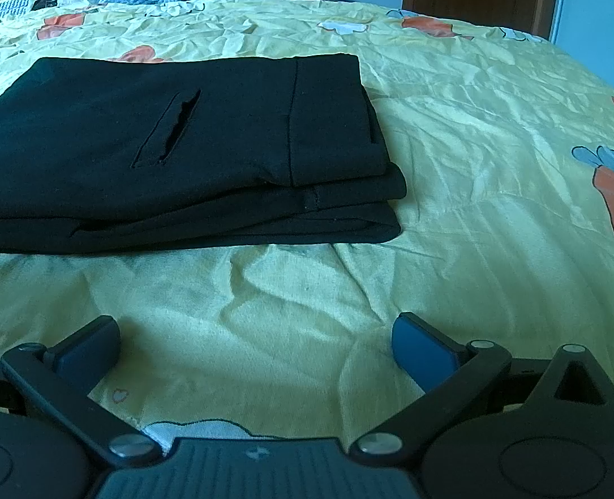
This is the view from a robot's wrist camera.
Question: Quick one: depth of the surface at column 98, row 20 in millimeters?
Answer: 525

Question: How far into the scene is the surface at column 424, row 198, counting from the camera in millimeters?
Answer: 214

Question: Estimate the camera's range to the surface at column 200, row 58. I need it in millimeters.
Answer: 376

